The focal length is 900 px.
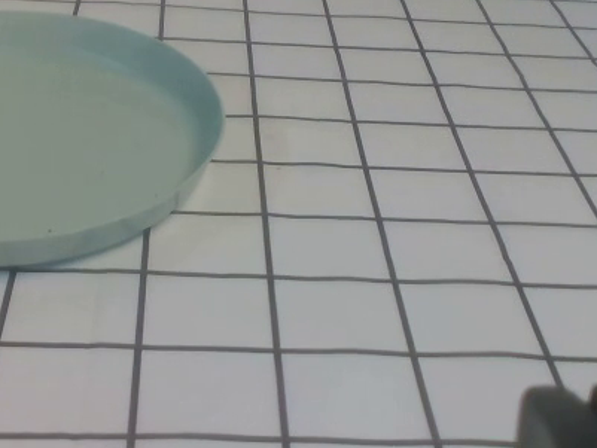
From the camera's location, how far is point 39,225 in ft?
1.215

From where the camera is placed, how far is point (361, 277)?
1.205 feet

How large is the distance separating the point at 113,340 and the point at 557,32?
381 mm

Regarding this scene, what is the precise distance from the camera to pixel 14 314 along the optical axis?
1.076ft

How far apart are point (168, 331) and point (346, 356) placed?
66 mm

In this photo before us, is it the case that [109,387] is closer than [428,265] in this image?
Yes

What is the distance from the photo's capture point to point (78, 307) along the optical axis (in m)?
0.335

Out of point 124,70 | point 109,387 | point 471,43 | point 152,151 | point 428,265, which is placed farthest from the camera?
point 471,43

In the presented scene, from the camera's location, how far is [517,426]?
31.0 centimetres

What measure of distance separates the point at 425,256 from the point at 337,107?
127 mm

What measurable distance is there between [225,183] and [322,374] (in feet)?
0.409

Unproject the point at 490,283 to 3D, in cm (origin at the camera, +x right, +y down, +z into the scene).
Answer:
(7.8, 2.5, 37.3)

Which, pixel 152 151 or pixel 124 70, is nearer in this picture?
pixel 152 151

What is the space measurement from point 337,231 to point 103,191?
0.104m

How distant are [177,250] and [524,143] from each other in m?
0.197

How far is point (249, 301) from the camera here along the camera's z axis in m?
0.348

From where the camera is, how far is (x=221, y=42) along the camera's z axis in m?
0.531

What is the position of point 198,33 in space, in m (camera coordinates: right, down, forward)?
(-0.059, -0.111, 0.538)

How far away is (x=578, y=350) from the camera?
34.5 cm

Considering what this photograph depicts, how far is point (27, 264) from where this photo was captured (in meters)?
0.347

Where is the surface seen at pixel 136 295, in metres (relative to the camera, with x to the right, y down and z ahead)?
(-0.063, 0.027, 0.344)

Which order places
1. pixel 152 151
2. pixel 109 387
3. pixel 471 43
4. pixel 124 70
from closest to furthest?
pixel 109 387
pixel 152 151
pixel 124 70
pixel 471 43
